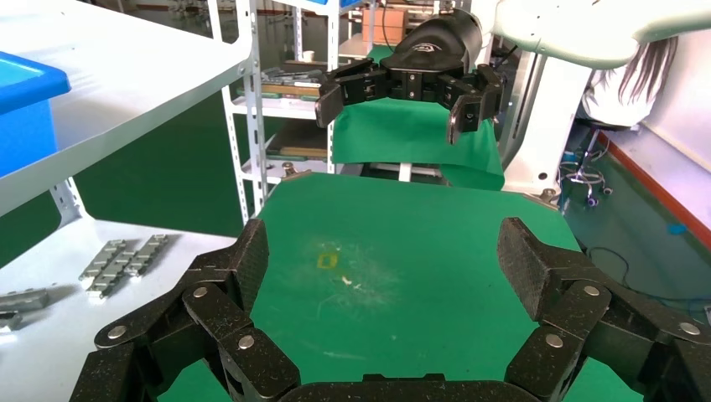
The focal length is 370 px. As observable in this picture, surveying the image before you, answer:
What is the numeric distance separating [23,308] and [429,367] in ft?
2.074

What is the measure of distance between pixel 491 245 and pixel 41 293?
0.744 metres

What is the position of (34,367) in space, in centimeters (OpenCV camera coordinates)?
(-44.4, 22.4, 50.0)

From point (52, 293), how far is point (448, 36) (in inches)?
29.19

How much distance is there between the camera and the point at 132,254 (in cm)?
68.3

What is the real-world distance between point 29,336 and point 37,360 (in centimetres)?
5.5

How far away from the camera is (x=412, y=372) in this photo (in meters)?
0.419

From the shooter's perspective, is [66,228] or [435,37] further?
[66,228]

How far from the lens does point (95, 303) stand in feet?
1.957

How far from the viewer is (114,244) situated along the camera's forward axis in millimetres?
700

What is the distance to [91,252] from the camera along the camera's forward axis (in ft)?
2.283

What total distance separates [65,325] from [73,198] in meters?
0.316

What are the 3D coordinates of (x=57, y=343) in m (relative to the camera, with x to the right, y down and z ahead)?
(-0.440, 0.204, 0.532)

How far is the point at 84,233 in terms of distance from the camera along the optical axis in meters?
0.744

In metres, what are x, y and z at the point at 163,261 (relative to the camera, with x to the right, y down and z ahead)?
(-0.364, 0.106, 0.683)

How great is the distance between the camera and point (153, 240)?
71.8 centimetres

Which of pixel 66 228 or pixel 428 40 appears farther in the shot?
pixel 66 228

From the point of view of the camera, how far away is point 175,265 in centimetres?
67.7

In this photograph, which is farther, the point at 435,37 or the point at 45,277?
the point at 45,277

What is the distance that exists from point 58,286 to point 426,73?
694 mm

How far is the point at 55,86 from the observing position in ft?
1.068
